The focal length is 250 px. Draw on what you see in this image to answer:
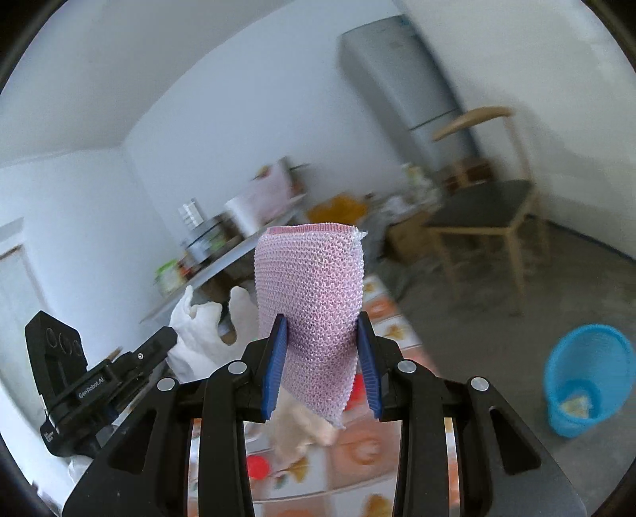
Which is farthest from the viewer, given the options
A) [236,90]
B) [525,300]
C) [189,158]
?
[189,158]

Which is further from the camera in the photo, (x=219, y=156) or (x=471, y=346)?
(x=219, y=156)

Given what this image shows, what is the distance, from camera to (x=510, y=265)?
2.983ft

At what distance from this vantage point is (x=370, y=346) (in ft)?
0.290

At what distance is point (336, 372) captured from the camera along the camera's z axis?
0.110 m

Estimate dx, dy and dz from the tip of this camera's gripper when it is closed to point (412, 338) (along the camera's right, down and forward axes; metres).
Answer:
(0.146, 0.092, 0.247)

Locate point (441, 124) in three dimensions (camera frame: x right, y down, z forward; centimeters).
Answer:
(80.3, -93.6, 134.6)

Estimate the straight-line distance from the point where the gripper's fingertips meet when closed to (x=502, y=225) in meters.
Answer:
0.687

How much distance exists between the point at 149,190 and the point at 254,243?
2.328 metres

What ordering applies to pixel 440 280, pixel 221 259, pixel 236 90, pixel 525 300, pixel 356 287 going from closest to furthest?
pixel 356 287 < pixel 525 300 < pixel 221 259 < pixel 440 280 < pixel 236 90

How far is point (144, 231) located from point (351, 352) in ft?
9.369

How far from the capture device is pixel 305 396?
0.380 ft

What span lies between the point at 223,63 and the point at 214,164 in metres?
1.147

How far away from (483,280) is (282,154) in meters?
1.911

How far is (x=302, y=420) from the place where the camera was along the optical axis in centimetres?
28.1

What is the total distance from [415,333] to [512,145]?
113.9 cm

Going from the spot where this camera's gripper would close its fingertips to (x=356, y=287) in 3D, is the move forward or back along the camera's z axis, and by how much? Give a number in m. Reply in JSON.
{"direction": "back", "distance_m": 0.022}

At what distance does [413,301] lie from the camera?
1.181m

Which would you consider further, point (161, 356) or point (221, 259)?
point (221, 259)

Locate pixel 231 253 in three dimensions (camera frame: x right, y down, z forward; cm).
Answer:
(-40.3, -3.6, 102.1)

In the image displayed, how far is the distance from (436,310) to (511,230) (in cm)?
56.6

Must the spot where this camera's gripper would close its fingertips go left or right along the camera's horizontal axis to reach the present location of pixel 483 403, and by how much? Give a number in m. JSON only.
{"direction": "right", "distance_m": 0.047}

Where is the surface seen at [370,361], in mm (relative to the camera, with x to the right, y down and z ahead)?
(17, 36, 82)

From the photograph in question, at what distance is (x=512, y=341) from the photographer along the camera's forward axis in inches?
24.53

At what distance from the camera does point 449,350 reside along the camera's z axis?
2.587 ft

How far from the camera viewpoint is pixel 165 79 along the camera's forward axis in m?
1.698

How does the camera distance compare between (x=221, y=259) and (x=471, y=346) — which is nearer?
(x=471, y=346)
